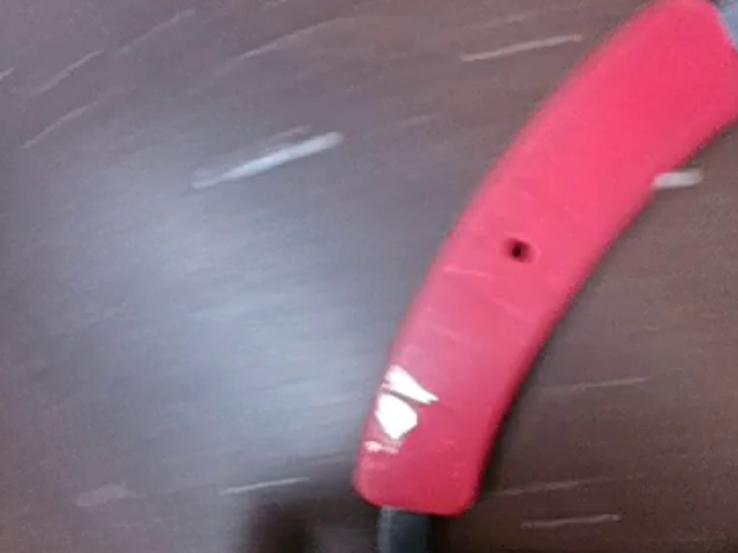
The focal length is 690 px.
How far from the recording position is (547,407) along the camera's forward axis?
0.092 meters

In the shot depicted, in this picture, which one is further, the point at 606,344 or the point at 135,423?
the point at 135,423

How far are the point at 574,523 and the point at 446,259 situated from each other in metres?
0.043

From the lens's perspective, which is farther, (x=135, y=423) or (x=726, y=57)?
(x=135, y=423)

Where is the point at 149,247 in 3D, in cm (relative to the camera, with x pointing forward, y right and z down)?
(10.7, -3.5, -0.5)

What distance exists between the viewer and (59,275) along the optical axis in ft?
0.370

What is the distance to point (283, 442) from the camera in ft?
0.340

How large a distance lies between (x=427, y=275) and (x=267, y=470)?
4.0 centimetres

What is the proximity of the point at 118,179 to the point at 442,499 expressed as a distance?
71 mm

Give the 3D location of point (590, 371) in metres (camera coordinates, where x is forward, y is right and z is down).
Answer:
(0.090, 0.030, 0.013)

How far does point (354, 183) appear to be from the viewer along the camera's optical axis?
97 mm

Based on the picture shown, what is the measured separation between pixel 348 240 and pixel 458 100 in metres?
0.025

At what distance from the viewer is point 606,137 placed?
0.083 meters

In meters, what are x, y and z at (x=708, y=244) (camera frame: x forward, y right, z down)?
(0.084, 0.045, -0.004)

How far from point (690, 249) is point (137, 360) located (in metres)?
0.086

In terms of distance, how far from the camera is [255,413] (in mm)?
104

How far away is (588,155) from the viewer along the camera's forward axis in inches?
3.31

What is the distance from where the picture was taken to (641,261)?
0.087 m

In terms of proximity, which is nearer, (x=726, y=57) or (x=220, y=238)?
(x=726, y=57)

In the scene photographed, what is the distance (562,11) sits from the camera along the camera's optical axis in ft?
0.285

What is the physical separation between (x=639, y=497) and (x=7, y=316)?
0.368 ft
